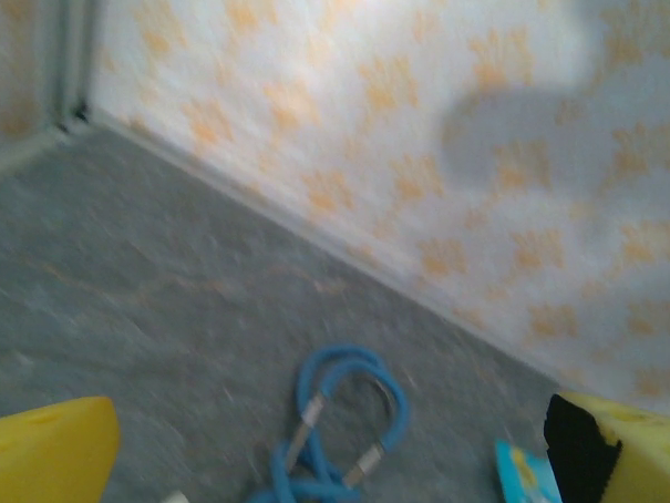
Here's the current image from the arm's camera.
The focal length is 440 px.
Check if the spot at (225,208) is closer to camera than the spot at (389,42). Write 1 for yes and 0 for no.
0
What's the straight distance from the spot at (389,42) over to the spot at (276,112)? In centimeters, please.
12.5
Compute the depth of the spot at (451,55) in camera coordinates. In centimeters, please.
36.3
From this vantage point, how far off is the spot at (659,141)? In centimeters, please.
36.1
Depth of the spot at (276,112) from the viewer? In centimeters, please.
42.6
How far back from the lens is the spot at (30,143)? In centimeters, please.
38.6
